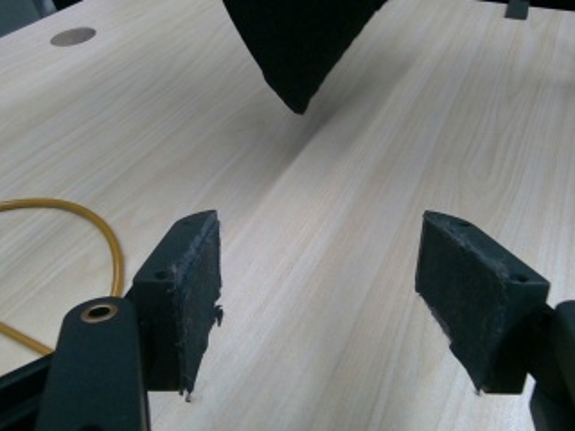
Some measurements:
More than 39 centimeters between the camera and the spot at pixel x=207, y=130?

No

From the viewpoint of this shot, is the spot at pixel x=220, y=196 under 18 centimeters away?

No

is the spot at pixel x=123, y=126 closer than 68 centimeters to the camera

Yes

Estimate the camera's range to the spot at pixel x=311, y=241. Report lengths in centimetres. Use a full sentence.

In this image, the depth of the spot at pixel x=311, y=241 is roughly 22.4 centimeters.

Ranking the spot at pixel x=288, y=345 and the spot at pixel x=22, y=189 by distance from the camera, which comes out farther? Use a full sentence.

Between the spot at pixel x=288, y=345 and the spot at pixel x=22, y=189, the one lying at greater depth is the spot at pixel x=22, y=189.

